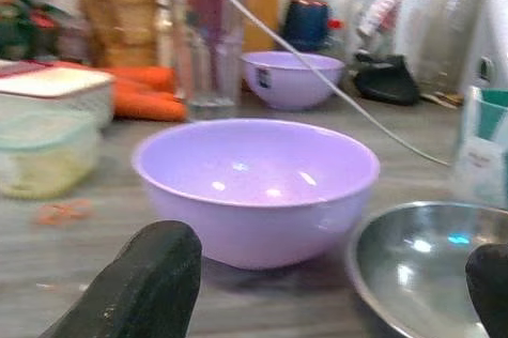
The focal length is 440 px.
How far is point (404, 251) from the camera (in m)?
0.269
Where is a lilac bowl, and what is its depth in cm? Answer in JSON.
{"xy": [254, 181], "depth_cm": 31.1}
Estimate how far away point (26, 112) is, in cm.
38.6
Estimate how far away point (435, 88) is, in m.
0.756
